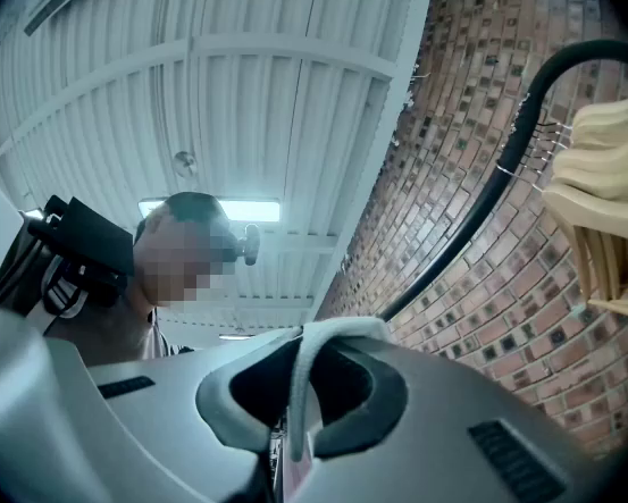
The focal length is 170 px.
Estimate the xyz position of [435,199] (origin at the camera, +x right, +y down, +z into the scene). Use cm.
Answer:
(52.7, -22.0, 64.3)

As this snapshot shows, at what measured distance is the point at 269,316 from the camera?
10.923 ft

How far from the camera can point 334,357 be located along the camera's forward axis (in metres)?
0.082

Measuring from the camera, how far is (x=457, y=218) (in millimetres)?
545

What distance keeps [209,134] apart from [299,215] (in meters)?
1.114

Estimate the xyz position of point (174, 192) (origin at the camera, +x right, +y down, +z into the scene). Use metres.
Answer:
(-1.343, -0.560, 1.312)

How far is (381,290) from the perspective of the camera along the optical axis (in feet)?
3.385

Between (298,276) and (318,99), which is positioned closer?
(318,99)

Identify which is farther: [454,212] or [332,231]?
[332,231]

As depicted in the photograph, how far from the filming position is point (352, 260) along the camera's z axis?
1445mm

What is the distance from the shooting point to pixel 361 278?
50.41 inches

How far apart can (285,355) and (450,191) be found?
2.604 ft

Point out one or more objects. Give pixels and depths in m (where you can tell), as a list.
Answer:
- rail [470, 223]
- cloth [303, 386]: 0.083 m

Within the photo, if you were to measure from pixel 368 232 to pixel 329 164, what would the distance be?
2.343 ft

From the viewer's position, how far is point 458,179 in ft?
1.711

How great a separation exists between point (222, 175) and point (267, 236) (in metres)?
0.789

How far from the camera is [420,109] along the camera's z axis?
0.631 m

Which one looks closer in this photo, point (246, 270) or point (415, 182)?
point (415, 182)
